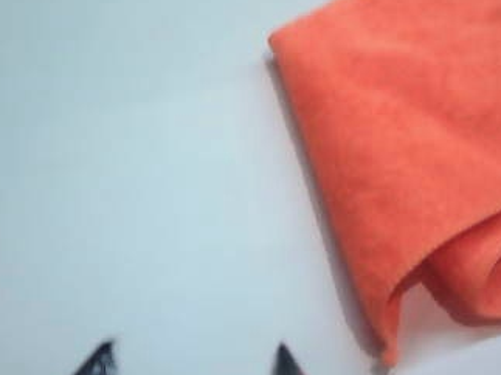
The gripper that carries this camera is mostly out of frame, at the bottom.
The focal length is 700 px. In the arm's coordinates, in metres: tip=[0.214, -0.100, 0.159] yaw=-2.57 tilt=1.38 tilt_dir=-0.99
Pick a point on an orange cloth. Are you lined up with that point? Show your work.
Orange cloth: pixel (456, 98)
Going straight down, the gripper lands: below the picture
Error right in the picture ≈ 0.088 m
Error up in the picture ≈ 0.183 m
Picture right, in the arm's axes = (cos(yaw), sin(yaw)) = (cos(-2.57), sin(-2.57)) = (-0.841, -0.541)
Picture up, in the arm's axes = (-sin(yaw), cos(yaw)) = (0.541, -0.841)
Move = error right × picture right + error up × picture up = 0.088 × (-0.841, -0.541) + 0.183 × (0.541, -0.841) = (0.025, -0.202) m
Goal = tip + move = (0.214, -0.100) + (0.025, -0.202) = (0.239, -0.302) m
Distance to move = √(0.025² + (-0.202)²) = 0.204 m
Lined up (within 0.02 m)? 0.204 ≥ 0.02, so no
